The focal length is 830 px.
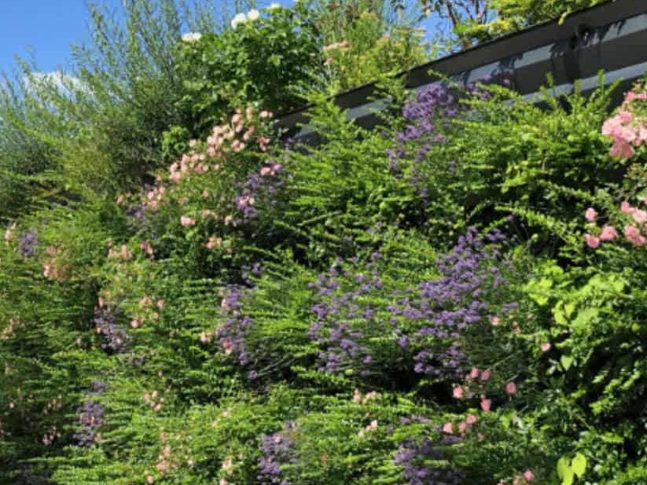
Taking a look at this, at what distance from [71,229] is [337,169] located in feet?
7.08

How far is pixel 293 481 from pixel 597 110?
1.72m

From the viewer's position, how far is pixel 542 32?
10.8 feet

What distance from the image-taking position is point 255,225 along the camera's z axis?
13.0 feet

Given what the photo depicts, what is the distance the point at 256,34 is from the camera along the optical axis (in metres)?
4.71

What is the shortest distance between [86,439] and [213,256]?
1293 millimetres

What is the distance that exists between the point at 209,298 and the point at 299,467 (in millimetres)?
1069

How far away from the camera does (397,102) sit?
12.5ft

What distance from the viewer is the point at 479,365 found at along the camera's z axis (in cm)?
262

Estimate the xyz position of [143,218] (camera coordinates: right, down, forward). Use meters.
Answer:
(-0.99, -0.13, 4.49)

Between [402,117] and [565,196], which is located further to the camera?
[402,117]

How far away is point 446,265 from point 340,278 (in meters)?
0.43

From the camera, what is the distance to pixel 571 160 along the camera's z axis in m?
2.70

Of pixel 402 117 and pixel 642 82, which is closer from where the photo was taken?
pixel 642 82

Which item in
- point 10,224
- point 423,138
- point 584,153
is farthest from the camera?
point 10,224

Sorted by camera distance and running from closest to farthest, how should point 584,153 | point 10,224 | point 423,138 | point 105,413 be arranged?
1. point 584,153
2. point 423,138
3. point 105,413
4. point 10,224

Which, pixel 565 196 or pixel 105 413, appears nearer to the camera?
pixel 565 196

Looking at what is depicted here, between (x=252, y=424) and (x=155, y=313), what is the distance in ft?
3.00

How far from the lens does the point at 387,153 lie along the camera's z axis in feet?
11.1

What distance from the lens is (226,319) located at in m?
3.61

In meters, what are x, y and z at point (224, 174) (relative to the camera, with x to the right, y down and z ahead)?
(-0.50, -0.34, 4.12)

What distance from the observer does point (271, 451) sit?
3241mm

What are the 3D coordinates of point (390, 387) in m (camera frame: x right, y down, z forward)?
(0.25, 0.54, 3.11)
